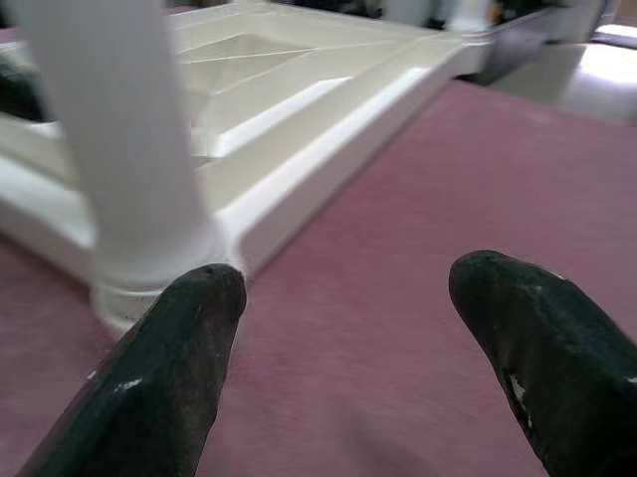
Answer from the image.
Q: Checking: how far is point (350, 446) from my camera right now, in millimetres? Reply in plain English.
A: The range from the camera to point (350, 446) is 141 mm.
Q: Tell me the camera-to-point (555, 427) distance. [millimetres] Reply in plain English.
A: The distance from the camera to point (555, 427) is 65 mm.
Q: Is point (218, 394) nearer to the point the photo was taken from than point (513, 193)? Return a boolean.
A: true
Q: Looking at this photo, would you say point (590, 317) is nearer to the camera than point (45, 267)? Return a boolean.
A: true
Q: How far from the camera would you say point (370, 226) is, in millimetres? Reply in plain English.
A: From the viewpoint of this photo, point (370, 226) is 244 mm away.
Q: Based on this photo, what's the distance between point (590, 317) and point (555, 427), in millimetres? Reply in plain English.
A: The distance from point (590, 317) to point (555, 427) is 19 mm.
